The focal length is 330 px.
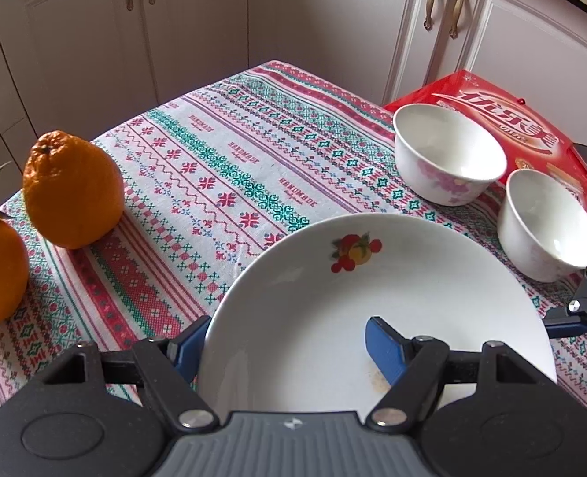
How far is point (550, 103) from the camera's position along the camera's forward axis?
1.650 ft

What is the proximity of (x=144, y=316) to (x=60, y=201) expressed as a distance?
0.10 metres

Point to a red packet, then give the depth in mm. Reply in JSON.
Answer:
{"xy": [495, 112], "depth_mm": 429}

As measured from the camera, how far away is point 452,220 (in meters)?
0.27

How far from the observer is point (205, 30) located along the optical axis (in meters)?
0.84

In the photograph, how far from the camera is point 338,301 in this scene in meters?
0.16

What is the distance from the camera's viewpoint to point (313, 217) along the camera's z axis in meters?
0.26

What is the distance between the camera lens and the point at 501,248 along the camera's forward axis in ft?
0.83

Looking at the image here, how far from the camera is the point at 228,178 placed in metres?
0.28

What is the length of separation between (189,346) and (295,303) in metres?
0.06

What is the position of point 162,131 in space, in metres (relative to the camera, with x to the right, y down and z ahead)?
(-0.139, -0.114, 0.316)

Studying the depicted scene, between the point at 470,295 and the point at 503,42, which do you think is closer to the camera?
the point at 470,295

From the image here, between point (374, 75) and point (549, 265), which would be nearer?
point (549, 265)

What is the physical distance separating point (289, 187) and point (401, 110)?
126 mm

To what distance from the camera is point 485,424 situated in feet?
0.17

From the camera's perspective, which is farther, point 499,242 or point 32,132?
point 32,132

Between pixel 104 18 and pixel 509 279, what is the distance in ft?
3.03

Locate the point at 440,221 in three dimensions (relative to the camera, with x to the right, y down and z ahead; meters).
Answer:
(0.128, -0.015, 0.266)
